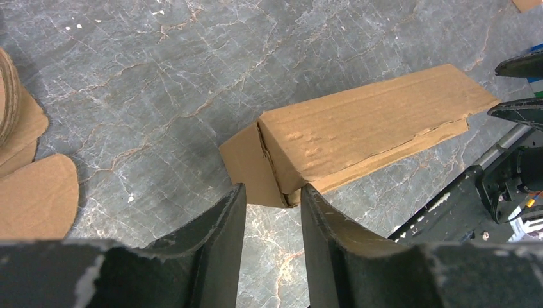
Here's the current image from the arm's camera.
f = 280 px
Q1. Is the box at <319, 141> wider than what fits between fingers that open to 9 cm?
A1. no

Q2. The box at <319, 141> is the destination. Which way should the cardboard at <40, 187> be pushed: left or right?
A2. right

